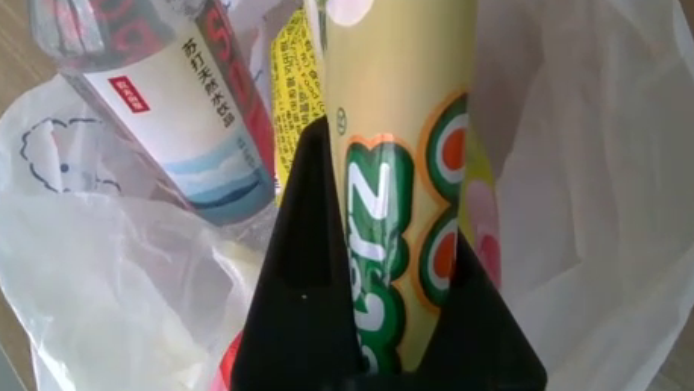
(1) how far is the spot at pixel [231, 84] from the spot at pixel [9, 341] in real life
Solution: 19.3 centimetres
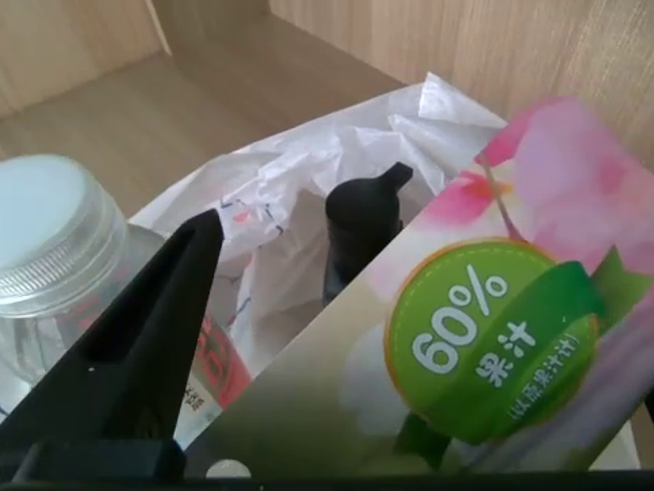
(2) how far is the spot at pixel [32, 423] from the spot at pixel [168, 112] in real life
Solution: 40.3 centimetres
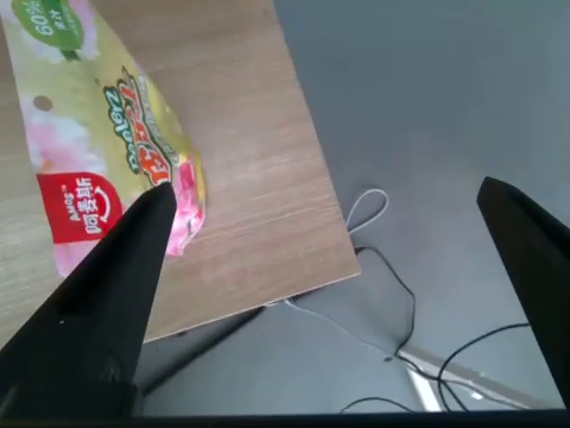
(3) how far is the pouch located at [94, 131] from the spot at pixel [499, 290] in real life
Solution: 133.9 centimetres
